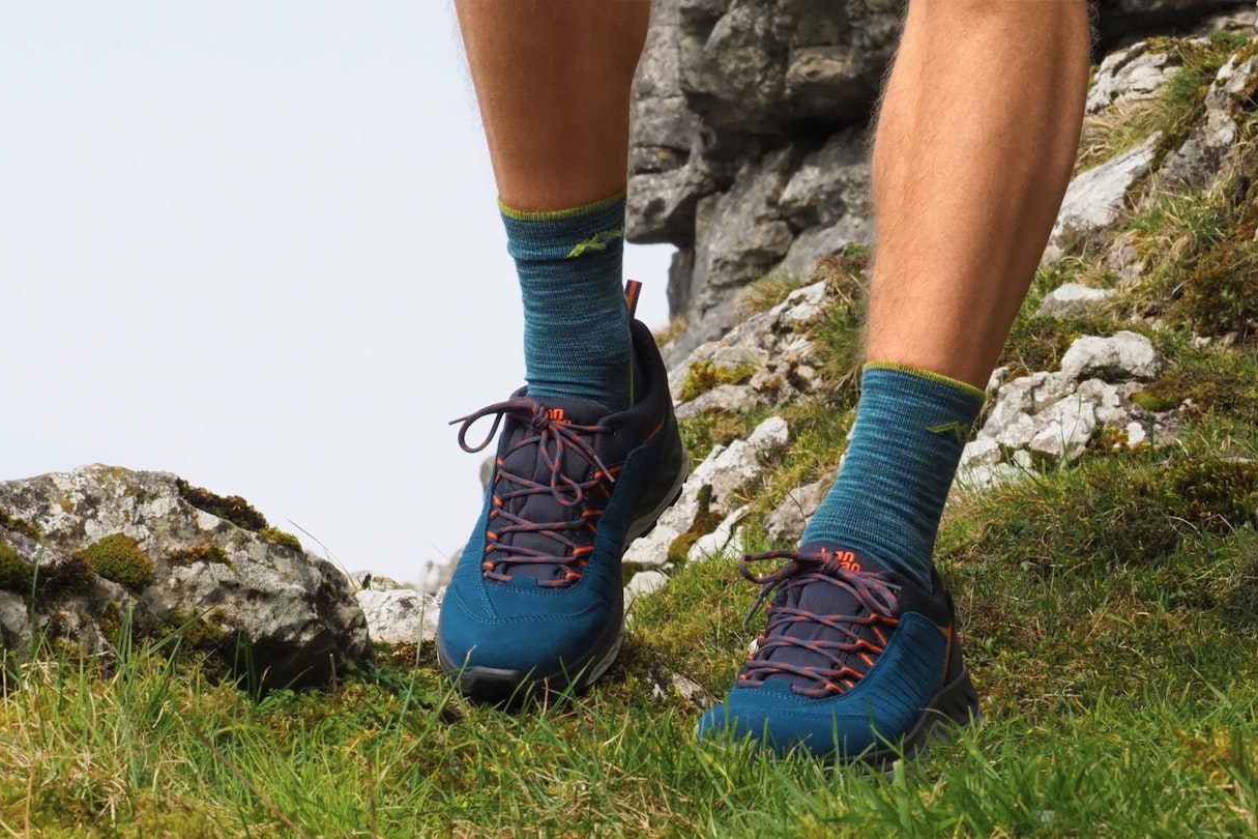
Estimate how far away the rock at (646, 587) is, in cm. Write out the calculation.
Edges: (624, 604), (668, 576)
Physical span ≈ 21.6 cm
Span in the image = sqrt((668 - 624)^2 + (604 - 576)^2) = 52 px
Focal length ≈ 1220 px
Depth = focal length * physical span / span in the image = 1220 * 21.6 / 52 = 506.8 cm
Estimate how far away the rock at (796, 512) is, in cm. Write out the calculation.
Edges: (830, 472), (788, 543)
Physical span ≈ 33.1 cm
Span in the image = sqrt((830 - 788)^2 + (543 - 472)^2) = 82 px
Depth = focal length * physical span / span in the image = 1220 * 33.1 / 82 = 492.5 cm
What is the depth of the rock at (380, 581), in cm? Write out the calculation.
Edges: (353, 585), (404, 585)
Physical span ≈ 16.5 cm
Span in the image = 404 - 353 = 51 px
Depth = focal length * physical span / span in the image = 1220 * 16.5 / 51 = 394.7 cm
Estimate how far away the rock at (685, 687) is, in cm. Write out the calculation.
Edges: (648, 669), (710, 706)
Physical span ≈ 16.5 cm
Span in the image = sqrt((710 - 648)^2 + (706 - 669)^2) = 72 px
Depth = focal length * physical span / span in the image = 1220 * 16.5 / 72 = 279.6 cm
